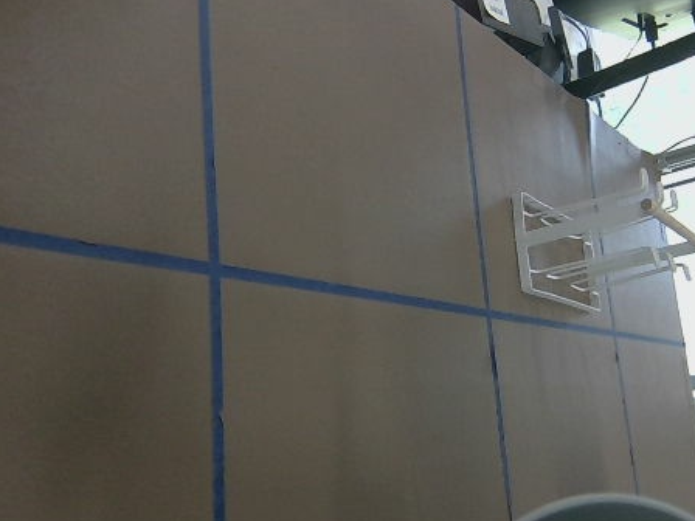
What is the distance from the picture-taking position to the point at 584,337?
1019 millimetres

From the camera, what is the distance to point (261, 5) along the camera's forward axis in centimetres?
62.2

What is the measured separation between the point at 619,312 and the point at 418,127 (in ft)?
1.890

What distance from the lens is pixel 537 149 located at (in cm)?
102.2

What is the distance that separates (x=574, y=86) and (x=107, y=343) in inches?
44.28

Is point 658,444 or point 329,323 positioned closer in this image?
point 329,323

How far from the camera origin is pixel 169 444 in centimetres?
46.0

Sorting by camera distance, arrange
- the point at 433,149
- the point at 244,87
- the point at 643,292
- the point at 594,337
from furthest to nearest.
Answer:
1. the point at 643,292
2. the point at 594,337
3. the point at 433,149
4. the point at 244,87

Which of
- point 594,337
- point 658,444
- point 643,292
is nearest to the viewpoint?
point 594,337

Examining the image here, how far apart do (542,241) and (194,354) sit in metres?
0.534

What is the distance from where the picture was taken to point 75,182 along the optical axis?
452 mm

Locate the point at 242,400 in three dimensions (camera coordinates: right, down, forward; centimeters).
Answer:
(-7.4, 9.9, 51.3)

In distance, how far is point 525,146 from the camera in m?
0.990

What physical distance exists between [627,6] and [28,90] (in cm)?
101.6

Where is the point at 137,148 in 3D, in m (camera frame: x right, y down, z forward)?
(-0.139, -0.074, 0.492)

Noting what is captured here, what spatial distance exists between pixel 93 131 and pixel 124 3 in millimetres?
104

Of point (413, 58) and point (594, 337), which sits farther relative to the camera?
point (594, 337)

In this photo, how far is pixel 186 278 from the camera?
50.0 centimetres

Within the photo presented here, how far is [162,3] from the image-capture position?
1.759ft

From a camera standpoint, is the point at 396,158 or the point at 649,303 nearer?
the point at 396,158

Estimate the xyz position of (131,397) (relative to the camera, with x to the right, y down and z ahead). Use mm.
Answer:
(-132, 84, 447)

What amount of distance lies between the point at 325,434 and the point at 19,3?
36.1 cm

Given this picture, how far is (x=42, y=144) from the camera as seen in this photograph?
1.444 feet
